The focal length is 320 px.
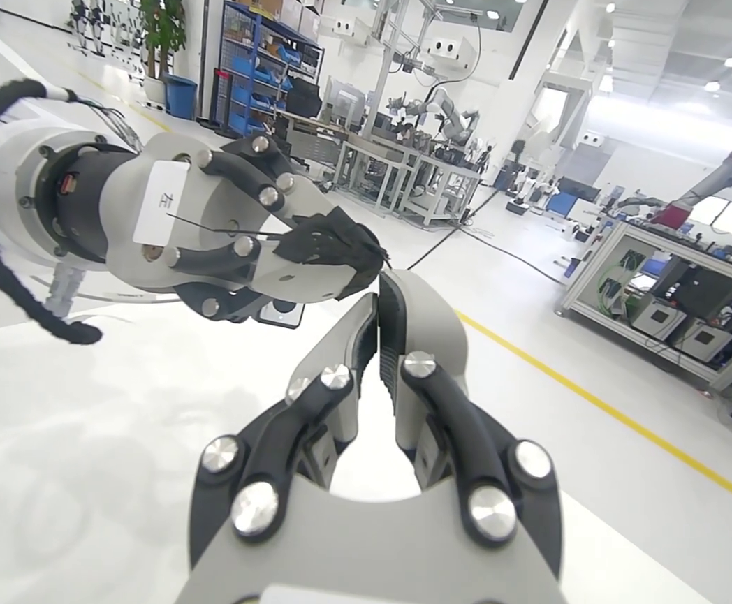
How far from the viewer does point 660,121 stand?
4706mm

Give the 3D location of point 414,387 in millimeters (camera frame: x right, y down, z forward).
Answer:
(13, 22, 82)

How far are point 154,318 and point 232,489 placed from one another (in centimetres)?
43.0

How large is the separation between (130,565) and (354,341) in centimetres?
26.3

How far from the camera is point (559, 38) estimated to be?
14.809 feet

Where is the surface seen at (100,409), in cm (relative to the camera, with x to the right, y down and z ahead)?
(-24.7, 9.9, 30.3)

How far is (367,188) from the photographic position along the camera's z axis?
414.9cm

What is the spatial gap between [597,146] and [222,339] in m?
6.850

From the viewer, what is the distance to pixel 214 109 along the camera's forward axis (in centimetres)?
437.9

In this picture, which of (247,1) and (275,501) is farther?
(247,1)

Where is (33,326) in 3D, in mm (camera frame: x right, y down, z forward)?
(-361, 26, 352)

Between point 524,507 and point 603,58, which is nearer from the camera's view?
point 524,507

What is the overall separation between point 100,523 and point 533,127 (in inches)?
267.09

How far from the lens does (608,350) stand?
2.479 meters

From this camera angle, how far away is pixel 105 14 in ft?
14.264

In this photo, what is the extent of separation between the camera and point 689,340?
2.351 m

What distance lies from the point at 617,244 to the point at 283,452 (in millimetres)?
3250

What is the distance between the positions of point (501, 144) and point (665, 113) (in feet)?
8.015

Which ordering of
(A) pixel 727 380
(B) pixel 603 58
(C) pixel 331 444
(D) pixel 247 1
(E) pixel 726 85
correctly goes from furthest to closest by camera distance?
(B) pixel 603 58, (E) pixel 726 85, (D) pixel 247 1, (A) pixel 727 380, (C) pixel 331 444

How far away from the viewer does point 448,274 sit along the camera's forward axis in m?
2.835

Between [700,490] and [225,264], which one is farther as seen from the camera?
[700,490]

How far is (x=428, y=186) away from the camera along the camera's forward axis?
3960 mm

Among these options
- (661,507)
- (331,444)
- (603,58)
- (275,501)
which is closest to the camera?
(275,501)
